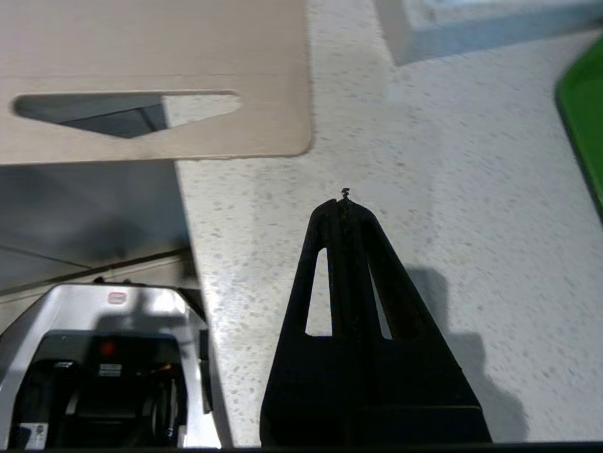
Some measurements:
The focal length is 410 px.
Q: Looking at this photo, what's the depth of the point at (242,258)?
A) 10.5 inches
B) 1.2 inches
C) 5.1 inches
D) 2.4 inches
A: A) 10.5 inches
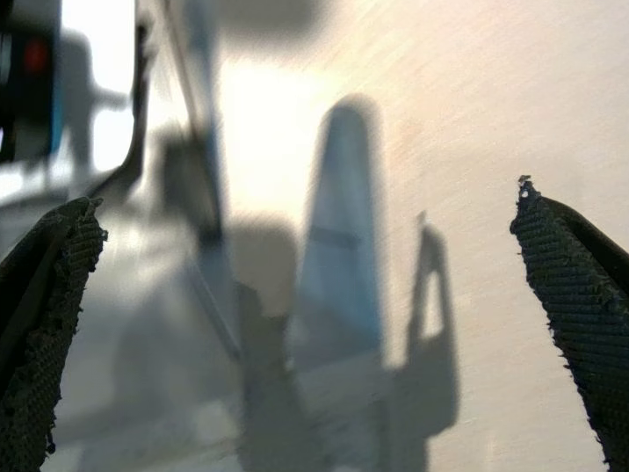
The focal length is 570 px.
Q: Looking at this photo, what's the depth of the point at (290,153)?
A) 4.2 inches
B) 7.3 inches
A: B) 7.3 inches
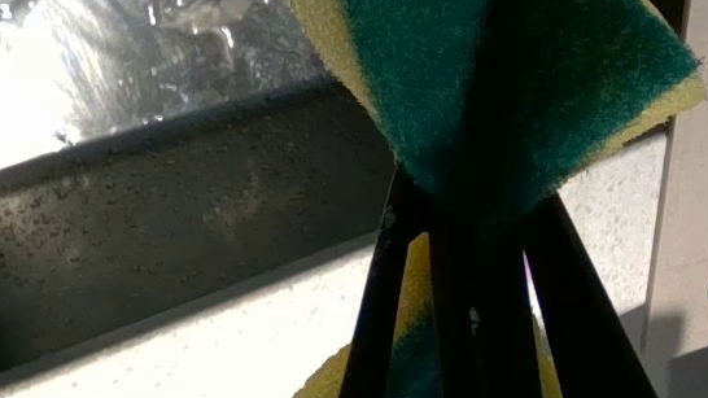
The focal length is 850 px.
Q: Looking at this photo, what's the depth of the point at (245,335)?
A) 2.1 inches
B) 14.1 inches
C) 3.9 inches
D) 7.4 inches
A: B) 14.1 inches
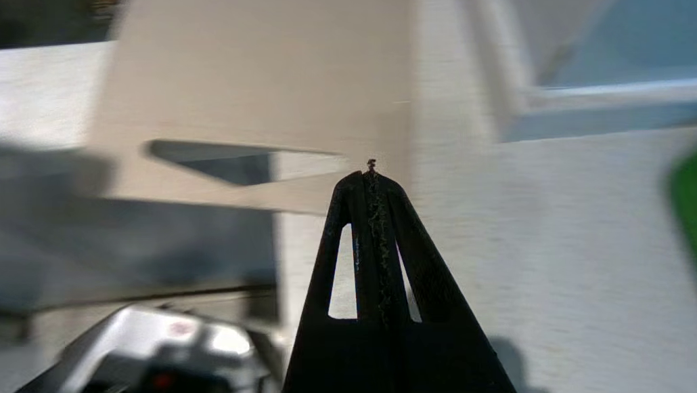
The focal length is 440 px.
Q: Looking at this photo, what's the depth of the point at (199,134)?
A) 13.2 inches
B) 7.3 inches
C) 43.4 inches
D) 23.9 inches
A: A) 13.2 inches
